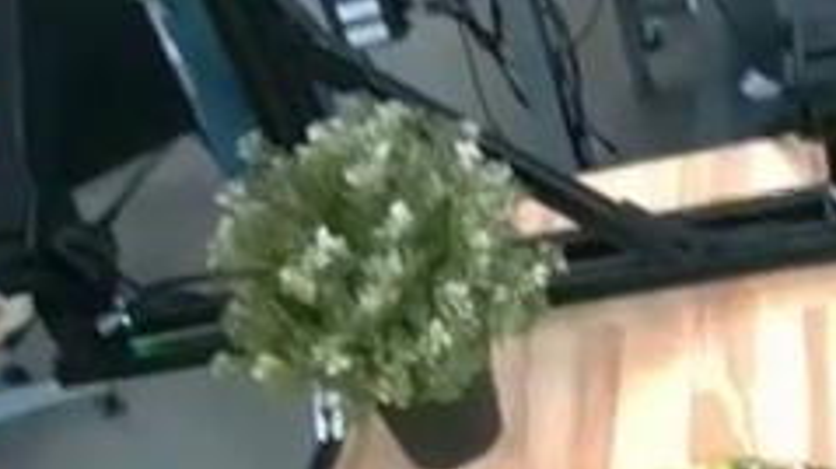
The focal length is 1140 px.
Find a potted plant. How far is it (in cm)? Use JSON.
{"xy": [379, 267], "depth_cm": 56.6}
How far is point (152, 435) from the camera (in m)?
2.373
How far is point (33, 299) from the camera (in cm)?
86.2
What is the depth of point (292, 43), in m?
0.695
